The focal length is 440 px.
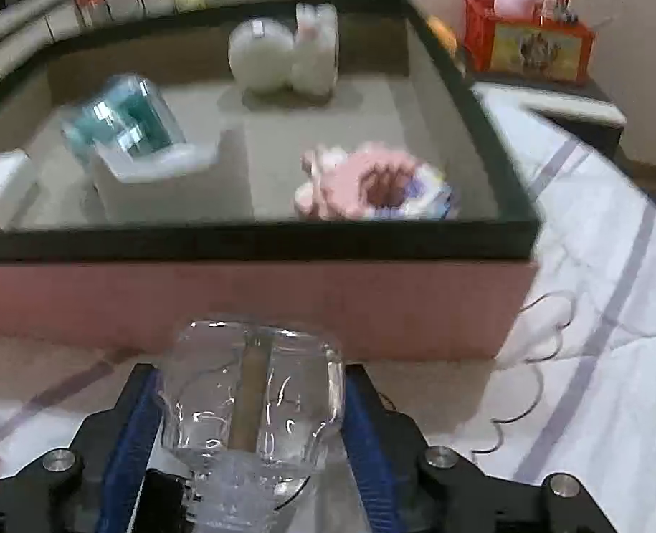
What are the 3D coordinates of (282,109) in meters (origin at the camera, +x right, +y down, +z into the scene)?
(-0.024, -0.091, 0.247)

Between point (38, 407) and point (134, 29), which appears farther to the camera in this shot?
point (134, 29)

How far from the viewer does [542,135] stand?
225 mm

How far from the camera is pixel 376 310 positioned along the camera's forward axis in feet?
0.395

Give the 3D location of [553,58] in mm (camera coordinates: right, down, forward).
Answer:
(597, -512, 929)

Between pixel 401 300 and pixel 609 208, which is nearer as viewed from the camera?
pixel 401 300

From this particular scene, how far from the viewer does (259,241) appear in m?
0.105

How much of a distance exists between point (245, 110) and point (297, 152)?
0.190 feet

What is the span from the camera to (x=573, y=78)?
3.137 ft

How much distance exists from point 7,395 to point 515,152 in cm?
25.8

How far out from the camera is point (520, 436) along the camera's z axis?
119mm

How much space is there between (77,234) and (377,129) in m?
0.170

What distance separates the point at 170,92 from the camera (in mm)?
272

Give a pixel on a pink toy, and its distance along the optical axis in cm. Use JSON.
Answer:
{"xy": [373, 183], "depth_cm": 16.0}

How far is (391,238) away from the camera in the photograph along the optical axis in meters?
0.103

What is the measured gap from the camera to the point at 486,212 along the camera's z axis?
0.431 feet

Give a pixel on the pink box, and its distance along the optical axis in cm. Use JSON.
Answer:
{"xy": [198, 298], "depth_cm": 11.9}

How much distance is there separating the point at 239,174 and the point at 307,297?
49 mm

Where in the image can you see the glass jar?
(252,398)

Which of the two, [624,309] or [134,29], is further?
[134,29]
